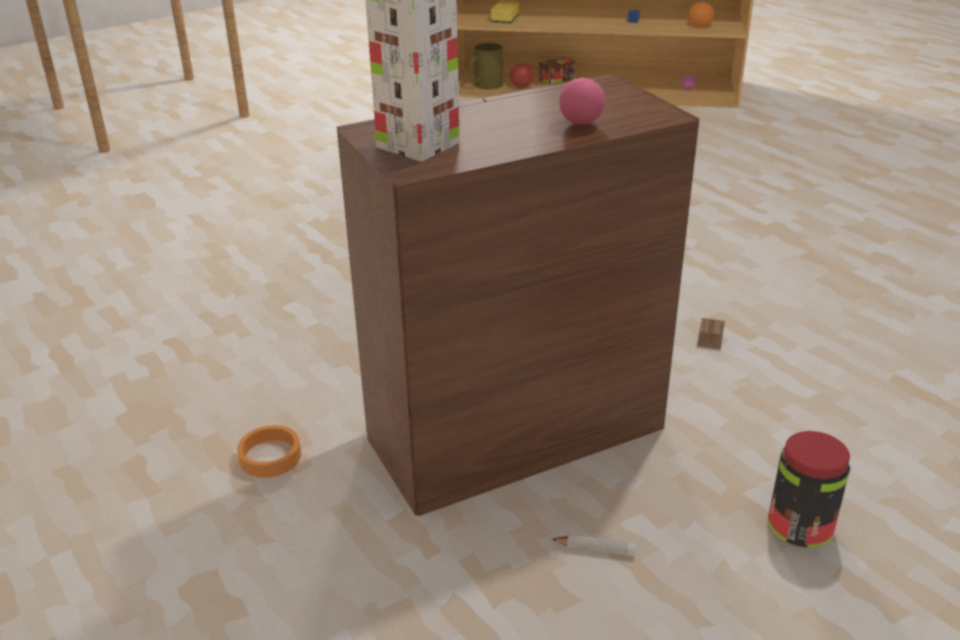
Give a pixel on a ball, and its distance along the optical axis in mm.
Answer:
[581,101], 1183 mm

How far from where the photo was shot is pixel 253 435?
1.469 metres

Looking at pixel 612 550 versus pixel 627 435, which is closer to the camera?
pixel 612 550

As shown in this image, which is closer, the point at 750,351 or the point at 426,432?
the point at 426,432

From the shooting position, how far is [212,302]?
1.831 m

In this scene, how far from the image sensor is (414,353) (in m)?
1.205

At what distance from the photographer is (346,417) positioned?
1536 mm

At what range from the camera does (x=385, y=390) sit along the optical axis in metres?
1.324

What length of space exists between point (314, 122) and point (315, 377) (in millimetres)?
1157

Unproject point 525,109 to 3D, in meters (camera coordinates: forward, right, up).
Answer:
(1.269, 0.059, 0.274)

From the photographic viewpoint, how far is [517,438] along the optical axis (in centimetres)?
136.3

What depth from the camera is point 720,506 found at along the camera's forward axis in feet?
4.456

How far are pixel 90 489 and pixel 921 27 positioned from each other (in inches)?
117.32

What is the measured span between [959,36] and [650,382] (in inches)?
93.11

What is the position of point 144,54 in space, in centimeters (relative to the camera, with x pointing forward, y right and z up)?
(309.7, -106.5, 84.3)

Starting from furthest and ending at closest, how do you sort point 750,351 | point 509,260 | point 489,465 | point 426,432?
point 750,351
point 489,465
point 426,432
point 509,260

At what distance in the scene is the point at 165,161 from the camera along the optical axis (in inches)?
93.94

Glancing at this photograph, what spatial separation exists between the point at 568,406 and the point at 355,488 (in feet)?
1.073
